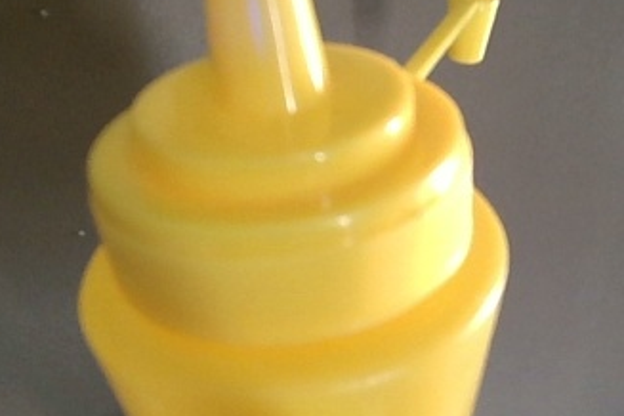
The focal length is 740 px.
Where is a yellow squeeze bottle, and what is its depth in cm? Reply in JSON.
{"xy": [292, 283], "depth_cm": 6.8}
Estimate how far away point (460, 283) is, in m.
0.079
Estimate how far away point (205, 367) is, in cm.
6.9
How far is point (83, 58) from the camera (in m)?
0.146
